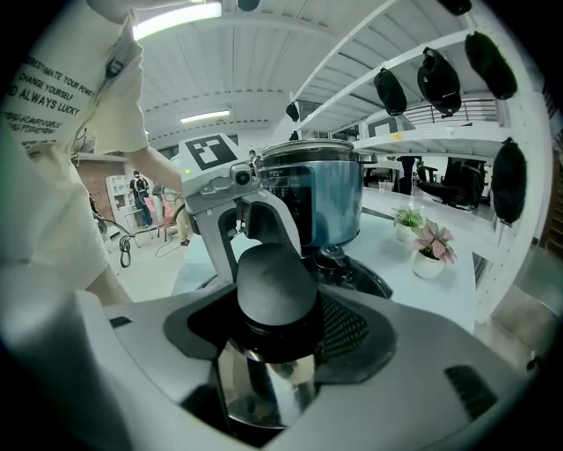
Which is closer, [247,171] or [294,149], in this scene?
[247,171]

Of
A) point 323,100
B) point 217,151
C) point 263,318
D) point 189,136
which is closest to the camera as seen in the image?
point 263,318

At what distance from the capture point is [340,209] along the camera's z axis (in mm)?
222

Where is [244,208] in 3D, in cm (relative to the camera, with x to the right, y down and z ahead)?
(-4.9, -2.0, 18.2)

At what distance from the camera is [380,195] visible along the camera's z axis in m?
0.94

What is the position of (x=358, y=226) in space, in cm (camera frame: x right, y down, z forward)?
(17.3, 1.0, 26.5)

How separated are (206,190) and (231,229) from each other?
0.07m

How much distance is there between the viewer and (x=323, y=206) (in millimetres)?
214

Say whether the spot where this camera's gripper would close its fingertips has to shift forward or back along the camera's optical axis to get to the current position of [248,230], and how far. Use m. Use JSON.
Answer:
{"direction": "forward", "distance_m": 0.096}

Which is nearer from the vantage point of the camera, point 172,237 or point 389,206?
point 389,206

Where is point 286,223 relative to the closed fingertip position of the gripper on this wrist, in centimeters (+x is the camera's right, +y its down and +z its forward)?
(1.6, -5.2, 5.7)

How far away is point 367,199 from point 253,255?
1054mm

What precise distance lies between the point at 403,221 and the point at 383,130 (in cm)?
84.7

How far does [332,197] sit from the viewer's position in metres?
0.21

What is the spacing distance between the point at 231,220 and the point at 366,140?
36.72 inches

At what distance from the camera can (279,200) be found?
182 mm

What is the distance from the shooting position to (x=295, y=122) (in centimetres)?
150.9

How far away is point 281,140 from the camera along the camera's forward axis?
4277mm

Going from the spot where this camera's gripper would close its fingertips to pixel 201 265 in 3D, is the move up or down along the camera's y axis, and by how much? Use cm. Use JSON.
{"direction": "down", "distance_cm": 4.2}

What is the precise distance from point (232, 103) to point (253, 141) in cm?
171.7

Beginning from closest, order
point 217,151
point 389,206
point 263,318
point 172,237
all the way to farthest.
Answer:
point 263,318 → point 217,151 → point 389,206 → point 172,237

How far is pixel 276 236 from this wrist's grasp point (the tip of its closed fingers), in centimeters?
7.3

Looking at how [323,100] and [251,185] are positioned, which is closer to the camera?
[251,185]

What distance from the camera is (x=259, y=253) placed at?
0.11 meters

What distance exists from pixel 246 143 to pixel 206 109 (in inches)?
73.87

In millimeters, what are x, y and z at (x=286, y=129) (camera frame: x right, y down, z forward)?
(250, -3261, 4100)

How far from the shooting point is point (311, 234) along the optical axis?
0.23 meters
